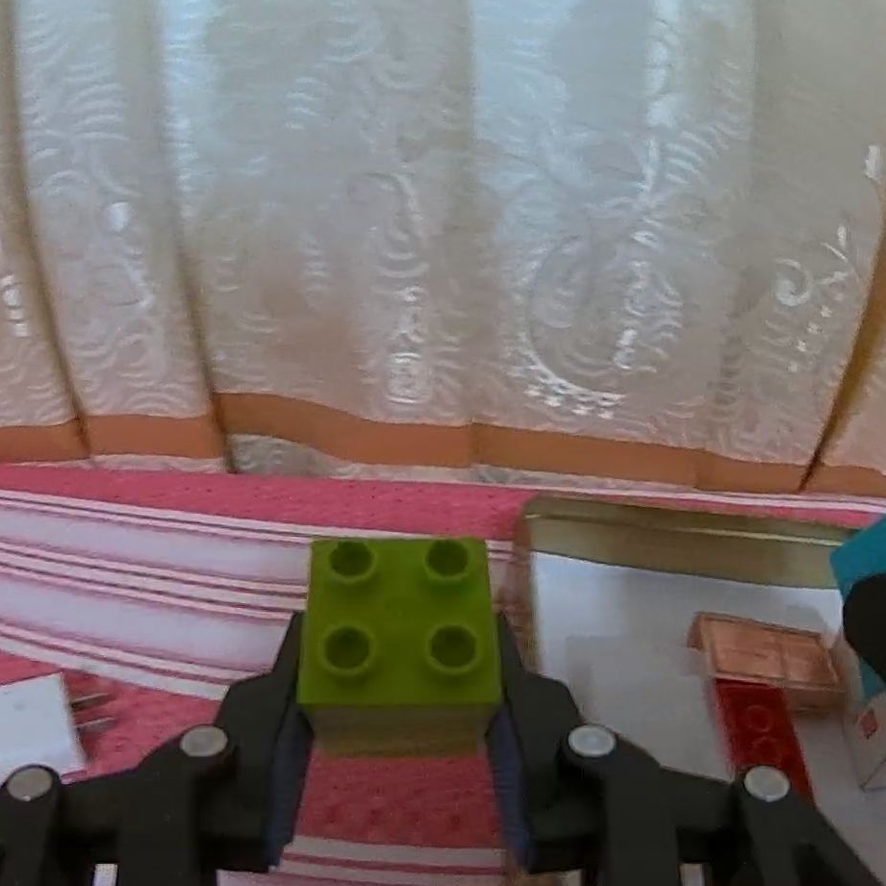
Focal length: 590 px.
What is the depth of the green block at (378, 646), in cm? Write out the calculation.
Physical span: about 3.0 cm
Endpoints: (303, 646), (496, 646)
Span in pixels = 496 - 303 = 193 px
Distance = focal length * physical span / span in pixels = 590 * 3.0 / 193 = 9.2 cm
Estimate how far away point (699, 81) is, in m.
0.215
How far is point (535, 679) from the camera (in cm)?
9.2
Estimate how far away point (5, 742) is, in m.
0.157
